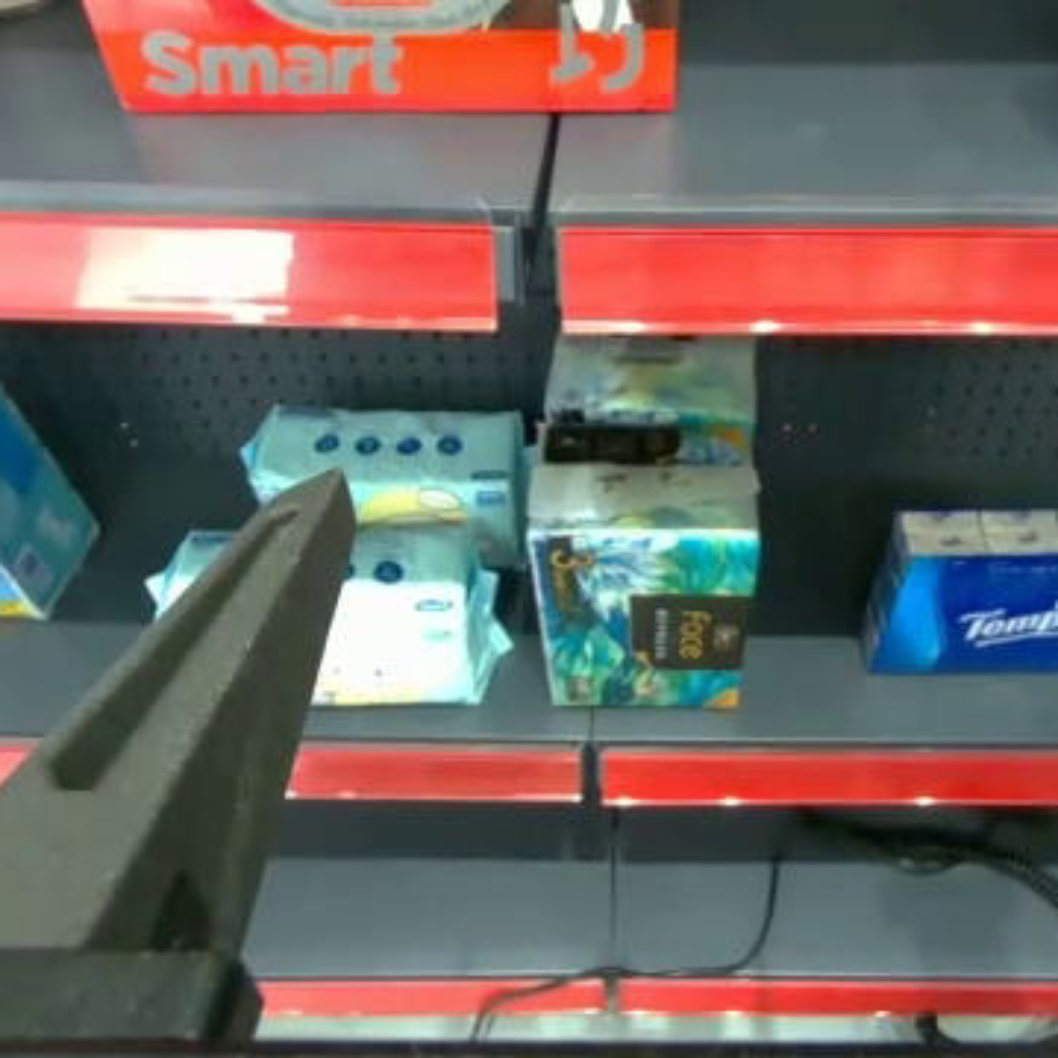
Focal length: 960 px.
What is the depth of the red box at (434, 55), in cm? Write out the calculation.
True size ≈ 23.7 cm
Opposite edges: (104, 55), (674, 55)
Size in the image = 674 - 104 = 570 px
Distance from the camera = focal length · true size / size in the image = 960 · 23.7 / 570 = 39.9 cm
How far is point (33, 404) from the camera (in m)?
0.773
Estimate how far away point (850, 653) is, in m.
0.710
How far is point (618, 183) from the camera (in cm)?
37.2
